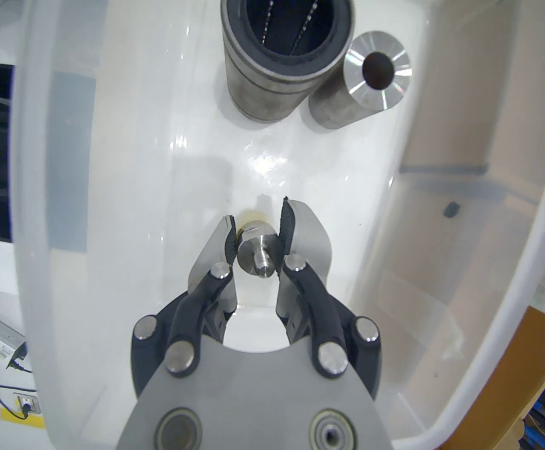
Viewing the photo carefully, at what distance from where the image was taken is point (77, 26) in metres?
0.113

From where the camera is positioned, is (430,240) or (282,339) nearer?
(430,240)

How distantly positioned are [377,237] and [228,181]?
0.434ft

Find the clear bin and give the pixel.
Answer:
(127,192)

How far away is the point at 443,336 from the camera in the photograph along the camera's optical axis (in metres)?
0.106

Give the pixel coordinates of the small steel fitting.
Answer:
(257, 253)

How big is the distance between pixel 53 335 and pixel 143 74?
0.228 meters

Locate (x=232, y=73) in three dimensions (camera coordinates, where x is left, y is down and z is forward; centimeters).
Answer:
(1.5, -6.7, 9.3)

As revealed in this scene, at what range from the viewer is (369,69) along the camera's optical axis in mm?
100

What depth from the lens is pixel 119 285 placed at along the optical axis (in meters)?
0.160

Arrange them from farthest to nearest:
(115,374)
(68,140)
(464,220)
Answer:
(115,374) > (68,140) > (464,220)

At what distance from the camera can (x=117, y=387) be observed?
18.9 cm

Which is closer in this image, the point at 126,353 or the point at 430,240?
the point at 430,240

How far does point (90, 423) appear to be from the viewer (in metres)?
0.201

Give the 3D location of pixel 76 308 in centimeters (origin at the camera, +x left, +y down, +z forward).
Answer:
(15.6, 7.6, 16.1)

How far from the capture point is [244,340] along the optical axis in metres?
0.184

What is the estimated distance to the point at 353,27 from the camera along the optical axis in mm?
71

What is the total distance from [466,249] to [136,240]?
0.698 ft
